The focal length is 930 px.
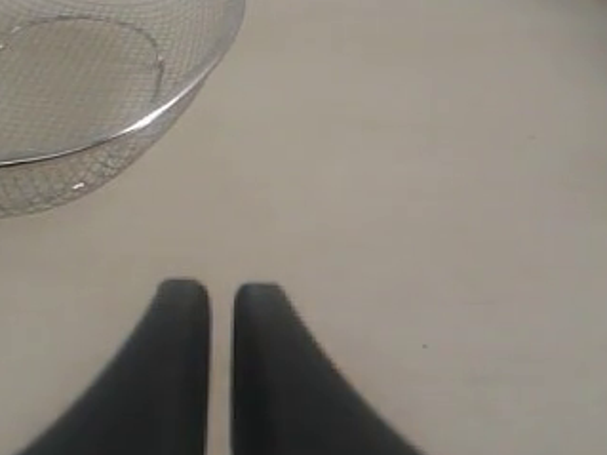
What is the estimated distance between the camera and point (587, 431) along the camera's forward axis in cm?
36.7

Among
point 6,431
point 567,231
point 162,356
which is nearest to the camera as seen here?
point 162,356

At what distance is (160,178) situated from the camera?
477mm

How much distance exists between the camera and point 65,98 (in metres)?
0.531

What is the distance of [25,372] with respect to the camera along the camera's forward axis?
0.365 metres

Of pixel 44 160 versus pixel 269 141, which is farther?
pixel 269 141

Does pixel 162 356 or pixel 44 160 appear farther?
pixel 44 160

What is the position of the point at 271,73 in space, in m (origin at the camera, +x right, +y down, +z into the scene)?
(-0.020, -0.096, 0.576)

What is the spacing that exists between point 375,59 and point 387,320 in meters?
0.247

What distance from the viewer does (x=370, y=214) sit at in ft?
1.526

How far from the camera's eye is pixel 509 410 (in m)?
0.371

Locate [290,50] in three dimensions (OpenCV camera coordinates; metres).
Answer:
(-0.008, -0.116, 0.605)

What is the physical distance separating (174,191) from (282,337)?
367 mm

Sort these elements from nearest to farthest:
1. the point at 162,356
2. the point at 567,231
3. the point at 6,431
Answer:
the point at 162,356, the point at 6,431, the point at 567,231

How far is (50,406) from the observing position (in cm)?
35.2

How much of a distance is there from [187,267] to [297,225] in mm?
62

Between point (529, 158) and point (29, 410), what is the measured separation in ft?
0.982

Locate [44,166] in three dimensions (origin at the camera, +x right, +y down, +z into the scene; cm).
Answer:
(-10.5, -2.4, 37.5)

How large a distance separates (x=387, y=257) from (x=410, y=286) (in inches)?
0.82

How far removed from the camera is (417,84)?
578mm

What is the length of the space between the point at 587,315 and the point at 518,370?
0.165ft

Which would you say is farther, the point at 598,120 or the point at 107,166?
the point at 598,120

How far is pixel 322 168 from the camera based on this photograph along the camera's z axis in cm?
49.4
